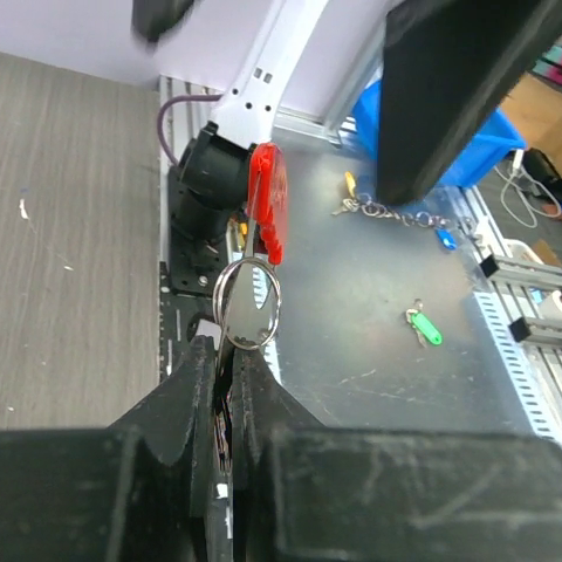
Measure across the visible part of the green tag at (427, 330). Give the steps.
Actual span ≈ 4.9 cm
Edges: (414, 314), (439, 344)
Span in pixels = √((439 - 414)² + (344 - 314)²) = 39 px
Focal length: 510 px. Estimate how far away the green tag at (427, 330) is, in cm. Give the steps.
Distance from the camera = focal length · actual span / span in pixels = 510 · 4.9 / 39 = 64.1 cm
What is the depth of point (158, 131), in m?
0.667
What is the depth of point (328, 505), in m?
0.031
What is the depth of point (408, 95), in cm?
13.9
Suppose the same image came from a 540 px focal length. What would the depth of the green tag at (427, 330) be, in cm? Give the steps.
Distance from the camera = focal length · actual span / span in pixels = 540 · 4.9 / 39 = 67.8 cm
